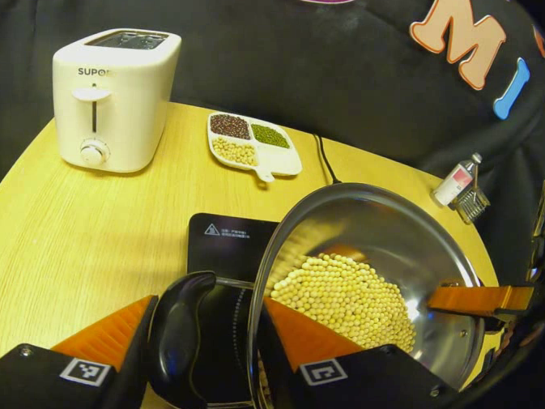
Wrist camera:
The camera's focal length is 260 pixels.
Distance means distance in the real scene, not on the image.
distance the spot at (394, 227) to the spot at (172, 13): 45 cm
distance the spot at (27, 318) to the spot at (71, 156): 21 cm
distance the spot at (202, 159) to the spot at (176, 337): 28 cm
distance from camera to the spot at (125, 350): 7 cm
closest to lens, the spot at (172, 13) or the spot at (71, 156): The spot at (71, 156)
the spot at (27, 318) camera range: 11 cm
